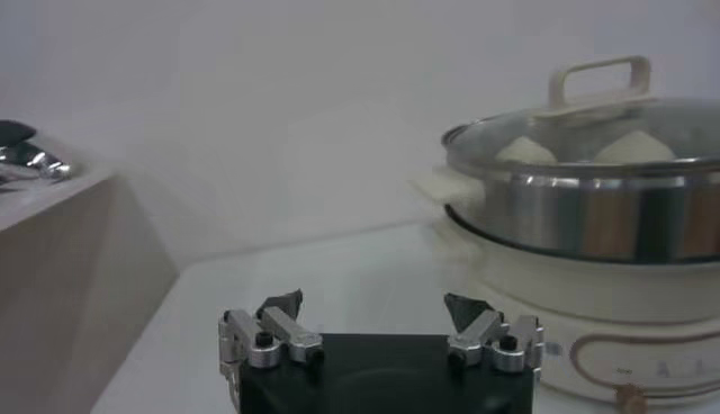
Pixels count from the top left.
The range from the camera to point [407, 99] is 64.6 centimetres.
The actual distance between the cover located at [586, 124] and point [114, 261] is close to 80.1 centimetres.
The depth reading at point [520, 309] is 32.9 centimetres.
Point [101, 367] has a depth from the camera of 74.9 centimetres.
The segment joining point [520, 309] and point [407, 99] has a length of 42.7 centimetres.
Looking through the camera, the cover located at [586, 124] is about 45.9 centimetres away.
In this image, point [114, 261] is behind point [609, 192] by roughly 43.3 centimetres.
